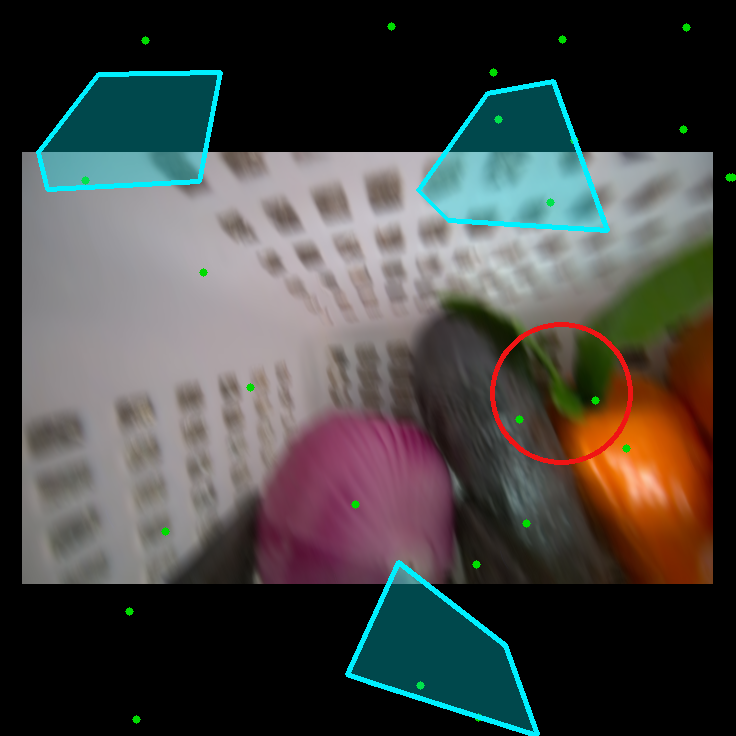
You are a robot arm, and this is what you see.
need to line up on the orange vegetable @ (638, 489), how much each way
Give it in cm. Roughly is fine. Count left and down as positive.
[-8, -3]

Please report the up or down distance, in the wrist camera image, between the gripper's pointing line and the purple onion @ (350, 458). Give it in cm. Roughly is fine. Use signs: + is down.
-3

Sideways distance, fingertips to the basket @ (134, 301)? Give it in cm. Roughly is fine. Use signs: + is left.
5

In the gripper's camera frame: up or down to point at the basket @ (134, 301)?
up

